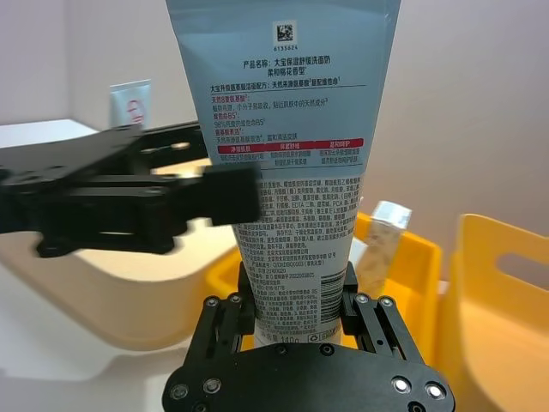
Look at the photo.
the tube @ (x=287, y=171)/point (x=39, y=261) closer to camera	The tube @ (x=287, y=171)
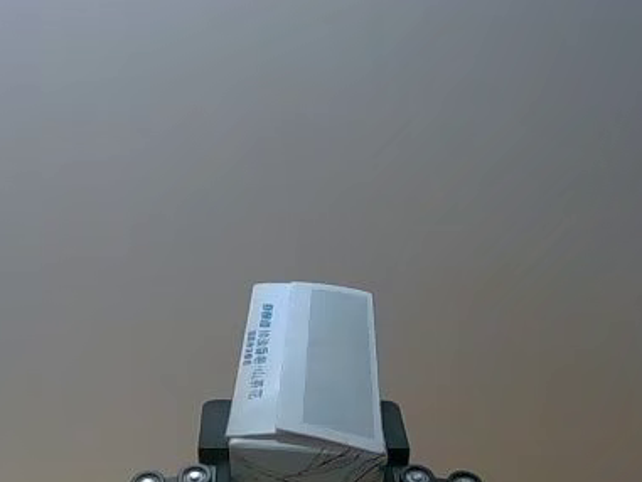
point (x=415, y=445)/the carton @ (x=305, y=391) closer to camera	The carton @ (x=305, y=391)
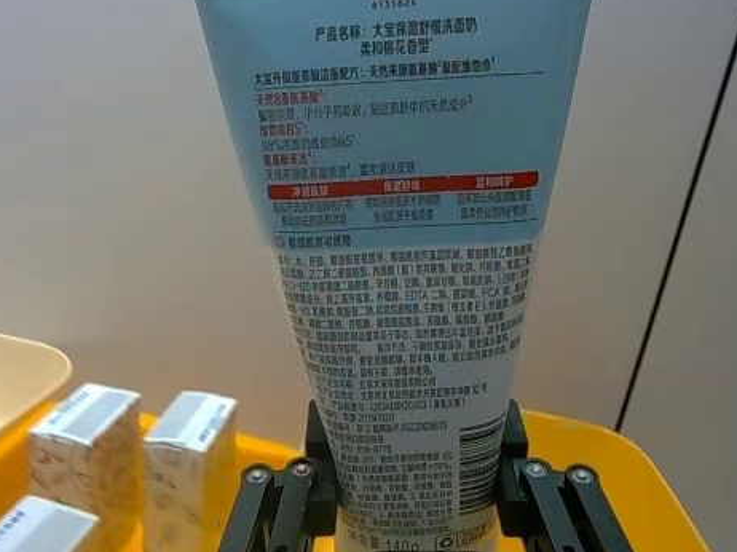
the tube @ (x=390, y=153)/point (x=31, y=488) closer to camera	The tube @ (x=390, y=153)
